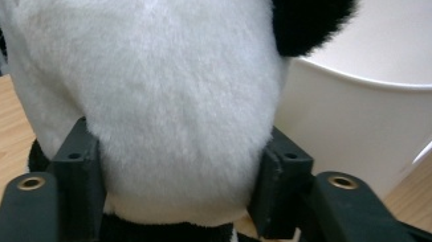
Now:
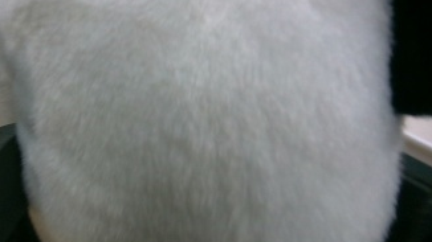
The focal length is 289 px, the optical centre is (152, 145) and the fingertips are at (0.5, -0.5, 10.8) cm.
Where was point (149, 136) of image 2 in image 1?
[119, 84]
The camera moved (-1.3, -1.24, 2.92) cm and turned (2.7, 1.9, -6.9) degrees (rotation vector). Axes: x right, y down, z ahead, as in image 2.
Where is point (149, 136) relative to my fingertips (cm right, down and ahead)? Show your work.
Match in image 1: (119, 84)
Lens distortion: small
With the camera's turn undone = (119, 84) rotated by (-2.7, -1.9, 6.9) degrees = (116, 94)
Shift in y = 94 − 136 = -42 px
Pixels from centre = 94 − 145 = -51 px
Depth = (focal length × move down − pixels from centre × move ahead) ÷ shift = (289 × (-1.24) − (-51) × 2.92) ÷ (-42) = (-358.36 − (-148.92)) ÷ (-42) = -209.44 ÷ (-42) = 5.0 cm
Right of the camera = (x − centre x) × depth ÷ focal length = (149 − 152) × 5.0 ÷ 289 = -0.1 cm
Down from the camera = (y − centre y) × depth ÷ focal length = (136 − 145) × 5.0 ÷ 289 = -0.2 cm
Offset = (right, down, depth) − fingertips = (-0.1, -0.2, 5.0) − (0.5, -0.5, 10.8) = (-0.6, 0.3, -5.8) cm
Between the fingers? no
